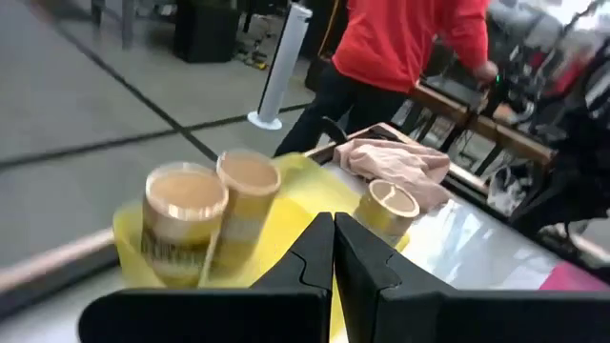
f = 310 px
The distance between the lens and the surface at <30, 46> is 2.28 metres.
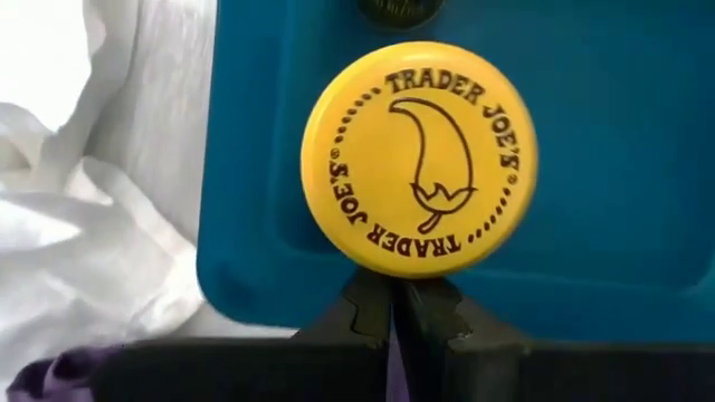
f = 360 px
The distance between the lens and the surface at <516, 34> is 0.18 metres.
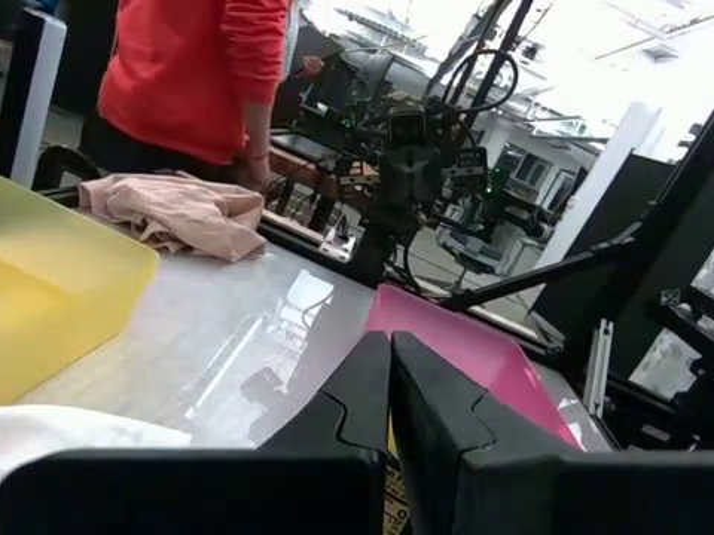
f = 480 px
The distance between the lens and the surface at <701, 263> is 3.03 metres.
